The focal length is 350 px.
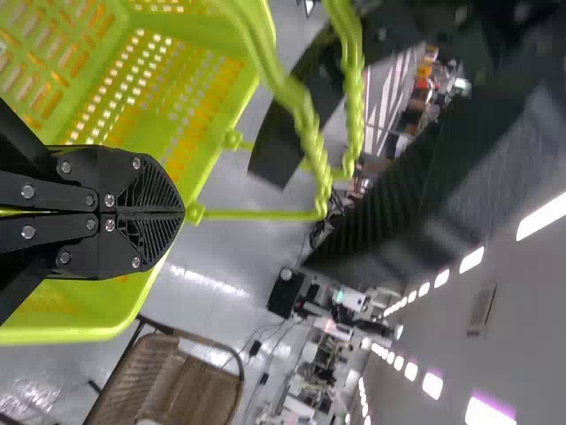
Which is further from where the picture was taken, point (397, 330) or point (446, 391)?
point (446, 391)

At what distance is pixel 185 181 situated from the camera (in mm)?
351

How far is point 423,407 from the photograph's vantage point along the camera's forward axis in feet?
19.34

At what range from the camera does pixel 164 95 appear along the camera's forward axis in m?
0.39

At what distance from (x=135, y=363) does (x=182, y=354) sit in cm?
31.5

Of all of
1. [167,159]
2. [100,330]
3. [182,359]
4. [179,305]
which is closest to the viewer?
[100,330]

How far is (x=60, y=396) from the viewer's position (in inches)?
61.79

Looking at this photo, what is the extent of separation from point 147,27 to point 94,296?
0.31 metres

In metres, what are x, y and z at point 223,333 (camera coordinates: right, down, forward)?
(-0.594, 1.148, 3.243)

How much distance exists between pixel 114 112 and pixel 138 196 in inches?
10.28

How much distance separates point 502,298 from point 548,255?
101.4 cm

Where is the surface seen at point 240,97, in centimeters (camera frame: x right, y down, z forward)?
(-4.9, -12.1, 37.3)

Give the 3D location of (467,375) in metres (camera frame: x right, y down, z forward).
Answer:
(2.430, 2.233, 4.652)

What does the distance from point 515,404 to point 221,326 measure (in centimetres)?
288.9

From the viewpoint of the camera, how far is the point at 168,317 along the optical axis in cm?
221.2

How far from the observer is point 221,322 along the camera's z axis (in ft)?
10.19

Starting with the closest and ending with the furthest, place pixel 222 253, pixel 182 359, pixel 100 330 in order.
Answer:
pixel 100 330 → pixel 182 359 → pixel 222 253

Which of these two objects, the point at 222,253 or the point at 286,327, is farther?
the point at 286,327

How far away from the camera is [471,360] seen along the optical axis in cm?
471.3

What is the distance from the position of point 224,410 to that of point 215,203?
1.20 metres

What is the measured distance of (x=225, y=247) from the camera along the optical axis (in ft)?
8.66

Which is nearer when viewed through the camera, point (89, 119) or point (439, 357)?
point (89, 119)

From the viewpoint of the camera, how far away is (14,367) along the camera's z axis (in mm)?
1307
